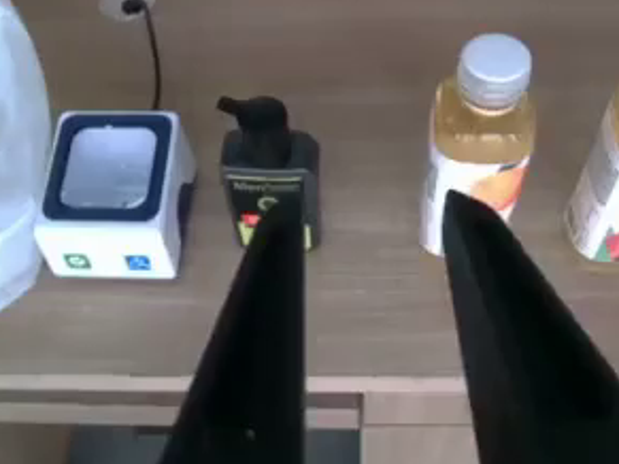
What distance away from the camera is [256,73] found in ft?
2.16

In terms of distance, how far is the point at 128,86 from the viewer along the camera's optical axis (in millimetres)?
654

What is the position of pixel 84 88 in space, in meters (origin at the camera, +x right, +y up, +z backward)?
(-0.211, 0.134, -0.652)

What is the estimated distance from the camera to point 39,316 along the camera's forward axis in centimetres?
51.9

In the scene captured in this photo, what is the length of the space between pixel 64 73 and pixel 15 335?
273 millimetres

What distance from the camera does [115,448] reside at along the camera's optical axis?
3.773 feet

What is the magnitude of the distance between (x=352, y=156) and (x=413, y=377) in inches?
8.14

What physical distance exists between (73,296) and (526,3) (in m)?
0.52

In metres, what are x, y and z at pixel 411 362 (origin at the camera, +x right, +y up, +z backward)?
(0.073, -0.094, -0.492)

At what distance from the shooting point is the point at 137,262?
51.0 centimetres

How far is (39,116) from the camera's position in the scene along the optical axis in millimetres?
538

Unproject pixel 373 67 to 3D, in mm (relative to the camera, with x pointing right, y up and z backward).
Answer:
(61, 156, -659)

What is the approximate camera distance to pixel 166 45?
680mm

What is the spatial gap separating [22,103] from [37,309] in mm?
158

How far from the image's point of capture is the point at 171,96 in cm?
64.3

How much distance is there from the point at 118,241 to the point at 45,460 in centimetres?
79.0

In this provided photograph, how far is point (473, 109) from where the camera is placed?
1.343ft

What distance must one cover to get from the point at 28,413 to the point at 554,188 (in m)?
0.49
